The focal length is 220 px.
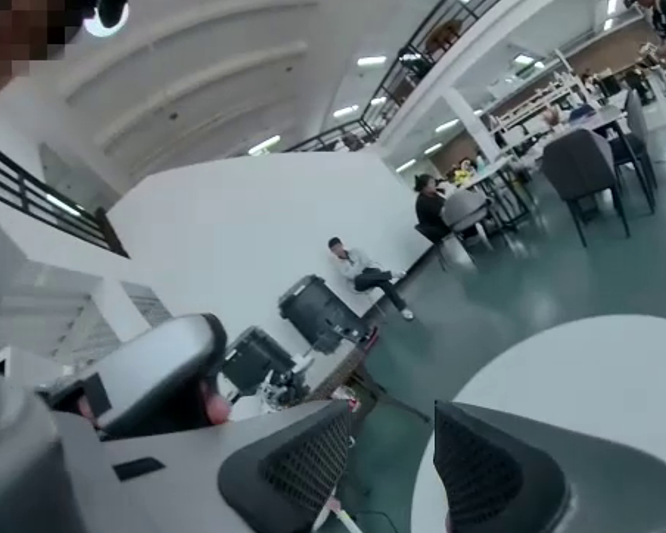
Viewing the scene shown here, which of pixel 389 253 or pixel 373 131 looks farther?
pixel 373 131

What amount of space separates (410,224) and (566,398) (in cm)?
378.7

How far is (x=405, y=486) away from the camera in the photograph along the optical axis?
2.447 feet

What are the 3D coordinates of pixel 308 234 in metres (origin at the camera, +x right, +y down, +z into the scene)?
(-0.335, -0.431, 3.109)

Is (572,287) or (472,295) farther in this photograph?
(472,295)

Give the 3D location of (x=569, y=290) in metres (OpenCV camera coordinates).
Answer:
(1.404, 0.111, 0.866)

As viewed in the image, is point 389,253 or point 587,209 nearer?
point 587,209

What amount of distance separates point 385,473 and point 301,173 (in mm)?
3538

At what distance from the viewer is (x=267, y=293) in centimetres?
279.2

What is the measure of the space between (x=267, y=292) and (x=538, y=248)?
296.8 cm

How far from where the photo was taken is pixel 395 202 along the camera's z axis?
3706 mm

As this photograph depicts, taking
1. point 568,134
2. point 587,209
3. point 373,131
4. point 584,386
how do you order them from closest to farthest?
1. point 584,386
2. point 568,134
3. point 587,209
4. point 373,131

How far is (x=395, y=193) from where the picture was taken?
3.754 meters

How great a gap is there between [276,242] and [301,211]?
0.567m

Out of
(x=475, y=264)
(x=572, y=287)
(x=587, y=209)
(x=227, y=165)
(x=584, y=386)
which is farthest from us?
(x=227, y=165)

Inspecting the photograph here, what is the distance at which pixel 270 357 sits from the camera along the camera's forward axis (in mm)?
2026

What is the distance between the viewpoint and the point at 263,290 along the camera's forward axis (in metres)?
2.787

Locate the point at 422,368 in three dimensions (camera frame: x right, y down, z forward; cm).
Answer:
(63.1, 75.3, 143.0)

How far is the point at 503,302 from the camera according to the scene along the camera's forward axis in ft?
4.291

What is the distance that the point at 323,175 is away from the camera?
339.5 cm

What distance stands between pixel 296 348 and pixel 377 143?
213.80 inches

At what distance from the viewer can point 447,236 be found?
2.396 m

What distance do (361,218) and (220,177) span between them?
2.082 meters
